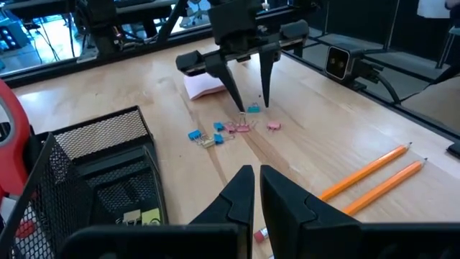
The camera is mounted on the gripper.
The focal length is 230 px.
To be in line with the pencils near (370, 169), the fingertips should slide 12.4 cm right.
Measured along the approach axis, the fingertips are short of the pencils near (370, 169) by 10.2 cm.
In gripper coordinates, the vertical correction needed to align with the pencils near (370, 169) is 5.5 cm down.
